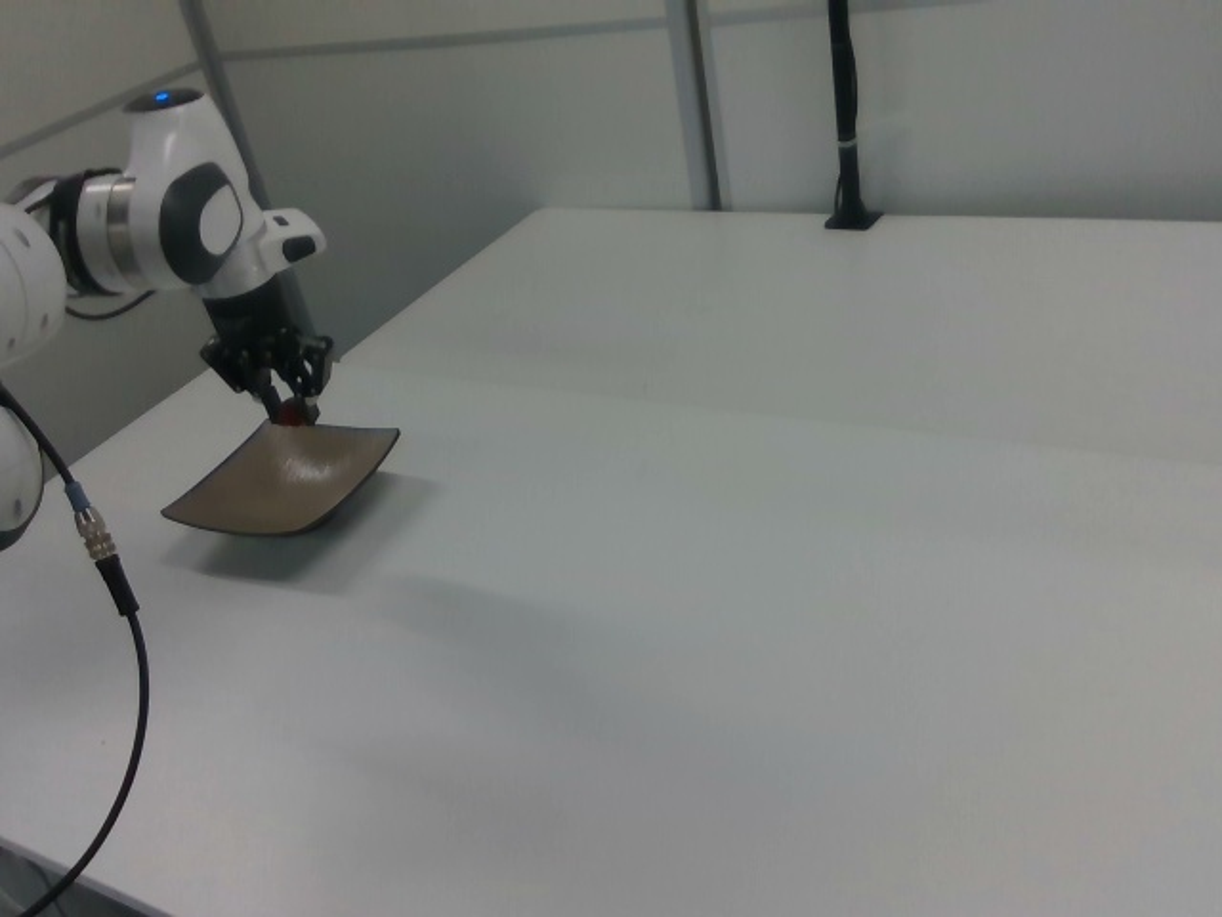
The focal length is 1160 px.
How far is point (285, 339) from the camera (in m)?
1.143
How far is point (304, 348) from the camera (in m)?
1.156
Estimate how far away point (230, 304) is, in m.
1.095
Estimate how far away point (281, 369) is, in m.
1.164
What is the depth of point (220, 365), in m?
1.186
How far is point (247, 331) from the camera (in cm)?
111.4
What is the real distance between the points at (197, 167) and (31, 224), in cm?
24.5
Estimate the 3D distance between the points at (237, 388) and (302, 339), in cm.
10.4
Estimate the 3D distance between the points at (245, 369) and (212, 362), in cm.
3.8
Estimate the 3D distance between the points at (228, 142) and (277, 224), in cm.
10.0
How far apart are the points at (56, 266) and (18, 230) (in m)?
0.034
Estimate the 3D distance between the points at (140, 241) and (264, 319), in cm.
18.8
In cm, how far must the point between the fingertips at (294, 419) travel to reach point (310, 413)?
3.0
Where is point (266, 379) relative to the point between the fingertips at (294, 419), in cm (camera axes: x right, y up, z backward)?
-2.4, 4.1, 2.0
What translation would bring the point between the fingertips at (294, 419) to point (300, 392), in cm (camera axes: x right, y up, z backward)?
1.8, 2.6, 4.6
